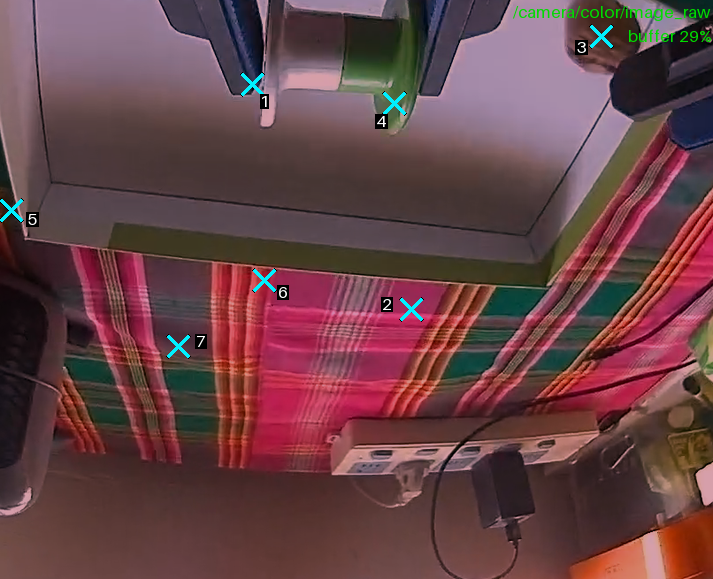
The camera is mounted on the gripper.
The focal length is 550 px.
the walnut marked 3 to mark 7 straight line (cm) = 28.4
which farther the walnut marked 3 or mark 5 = mark 5
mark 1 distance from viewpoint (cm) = 10.7
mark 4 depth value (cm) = 10.8
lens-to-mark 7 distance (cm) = 32.5
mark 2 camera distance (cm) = 31.3
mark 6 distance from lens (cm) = 28.0
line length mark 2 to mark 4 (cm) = 21.3
